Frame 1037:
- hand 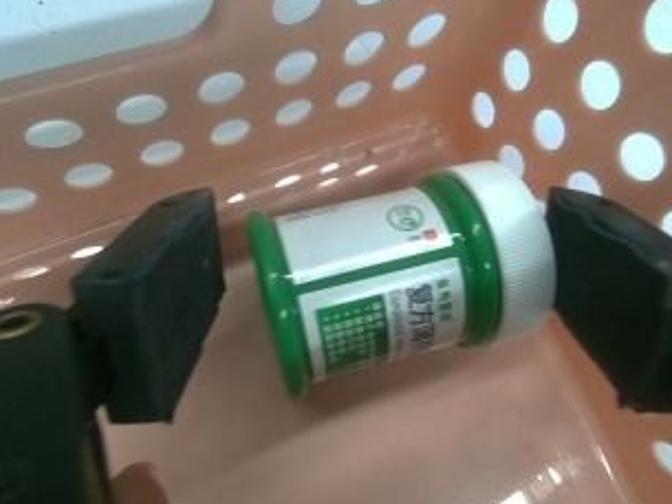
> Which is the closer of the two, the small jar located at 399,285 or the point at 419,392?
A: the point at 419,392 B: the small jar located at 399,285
B: the small jar located at 399,285
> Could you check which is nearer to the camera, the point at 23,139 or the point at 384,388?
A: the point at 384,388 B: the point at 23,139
B: the point at 23,139
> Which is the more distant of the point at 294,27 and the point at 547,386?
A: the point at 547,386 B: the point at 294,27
A: the point at 547,386
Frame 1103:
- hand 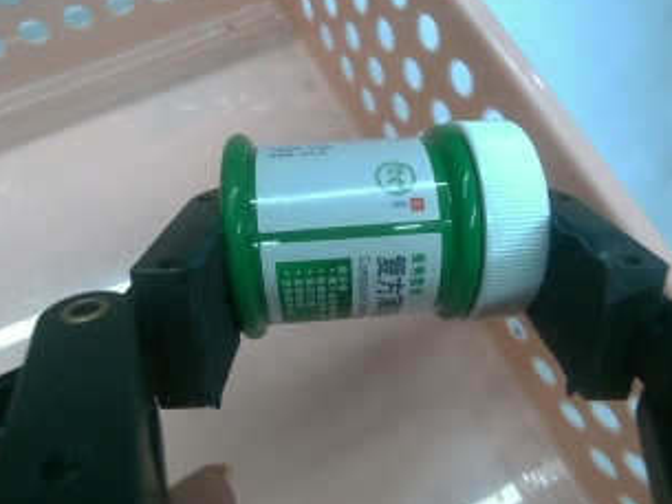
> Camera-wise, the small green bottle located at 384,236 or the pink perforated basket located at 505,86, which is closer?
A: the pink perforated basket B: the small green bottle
B: the small green bottle
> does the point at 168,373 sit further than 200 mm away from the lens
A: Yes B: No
B: No
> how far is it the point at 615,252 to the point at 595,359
15 mm
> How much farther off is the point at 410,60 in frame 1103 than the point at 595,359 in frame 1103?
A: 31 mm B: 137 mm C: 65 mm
C: 65 mm
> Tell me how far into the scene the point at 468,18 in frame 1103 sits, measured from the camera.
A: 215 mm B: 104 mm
B: 104 mm
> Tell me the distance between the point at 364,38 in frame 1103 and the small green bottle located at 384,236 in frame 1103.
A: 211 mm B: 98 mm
B: 98 mm
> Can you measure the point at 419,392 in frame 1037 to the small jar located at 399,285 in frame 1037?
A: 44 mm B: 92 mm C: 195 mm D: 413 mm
A: 44 mm
